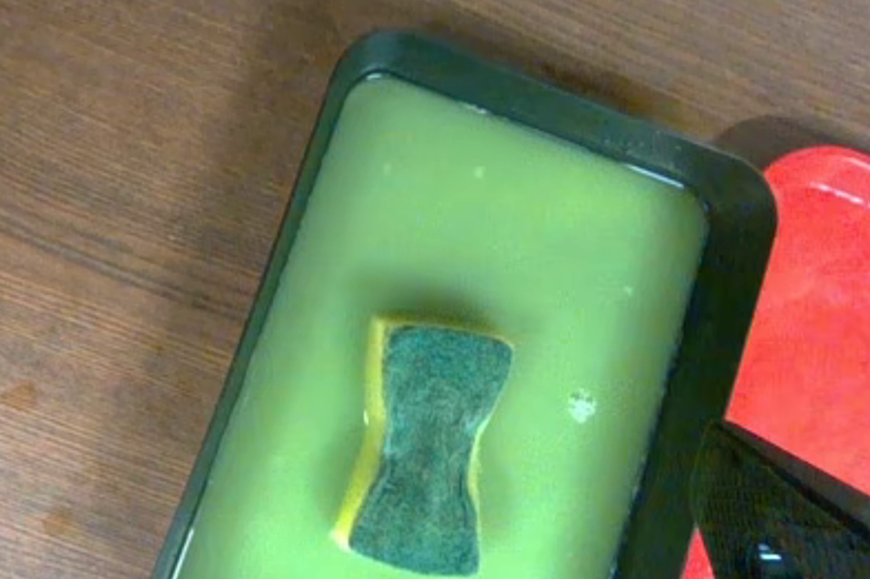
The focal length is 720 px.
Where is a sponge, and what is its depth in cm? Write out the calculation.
Location: (436, 364)
Opposite edges: (403, 565), (443, 325)
Size in the image = sqrt((443 - 403)^2 + (565 - 325)^2) = 243 px
True size: about 9.2 cm
Depth = focal length * true size / size in the image = 720 * 9.2 / 243 = 27.3 cm
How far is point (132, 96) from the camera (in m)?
0.309
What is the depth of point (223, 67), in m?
0.314
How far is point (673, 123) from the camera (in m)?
0.333
